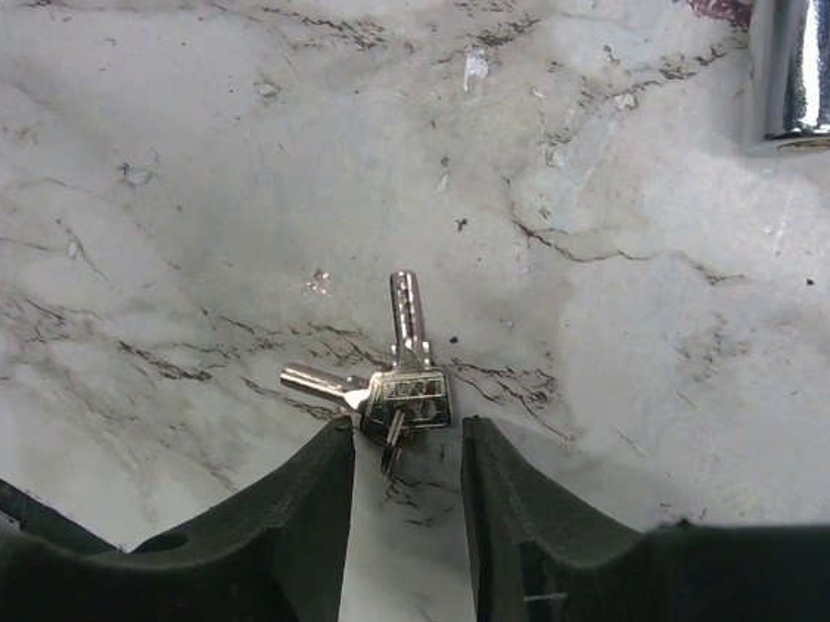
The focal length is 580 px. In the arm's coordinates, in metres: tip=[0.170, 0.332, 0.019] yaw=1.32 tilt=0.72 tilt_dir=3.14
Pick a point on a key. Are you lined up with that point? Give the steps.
Key: at (407, 386)
Where the gripper would land, going straight down: (415, 428)
Offset right in the image ~ -0.003 m
Offset up in the image ~ 0.011 m
Image right, in the arm's axes = (cos(yaw), sin(yaw)) = (cos(1.32), sin(1.32)) = (0.248, 0.969)
Image up, in the arm's axes = (-sin(yaw), cos(yaw)) = (-0.969, 0.248)
Move = offset right * image right + offset up * image up = -0.003 * (0.248, 0.969) + 0.011 * (-0.969, 0.248) = (-0.011, 0.000) m
Goal = tip + move = (0.170, 0.332) + (-0.011, 0.000) = (0.159, 0.332) m
Length of the move = sqrt((-0.011)**2 + 0.000**2) = 0.011 m
Lined up (within 0.02 m)? 0.011 < 0.02, so yes
